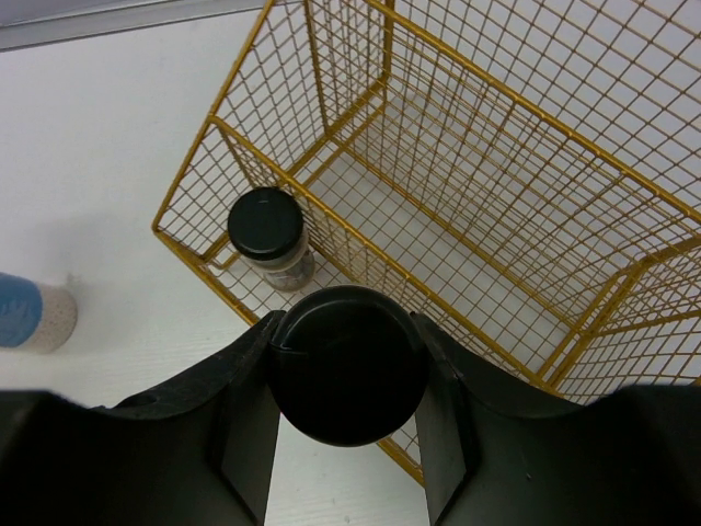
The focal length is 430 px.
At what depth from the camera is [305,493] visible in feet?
1.064

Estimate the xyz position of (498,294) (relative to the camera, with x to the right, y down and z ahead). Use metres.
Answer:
(0.124, 0.027, 0.351)

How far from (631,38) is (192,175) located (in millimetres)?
432

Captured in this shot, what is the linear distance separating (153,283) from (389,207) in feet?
0.705

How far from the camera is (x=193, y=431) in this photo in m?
0.064

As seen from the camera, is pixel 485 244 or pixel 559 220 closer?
pixel 485 244

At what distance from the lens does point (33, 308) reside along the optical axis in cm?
32.2

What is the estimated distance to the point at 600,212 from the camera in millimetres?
362

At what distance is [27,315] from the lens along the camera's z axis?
31.6cm

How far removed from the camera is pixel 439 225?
1.195ft

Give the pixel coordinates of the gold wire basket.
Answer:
(438, 296)

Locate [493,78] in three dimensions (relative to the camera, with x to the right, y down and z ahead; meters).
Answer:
(0.064, -0.080, 0.187)

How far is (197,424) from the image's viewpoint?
0.065m

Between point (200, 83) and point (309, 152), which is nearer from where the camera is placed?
point (309, 152)

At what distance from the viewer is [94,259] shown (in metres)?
0.383

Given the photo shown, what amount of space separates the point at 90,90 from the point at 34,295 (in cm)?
22.3

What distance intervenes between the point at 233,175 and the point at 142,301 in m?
0.134

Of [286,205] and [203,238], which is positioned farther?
[203,238]
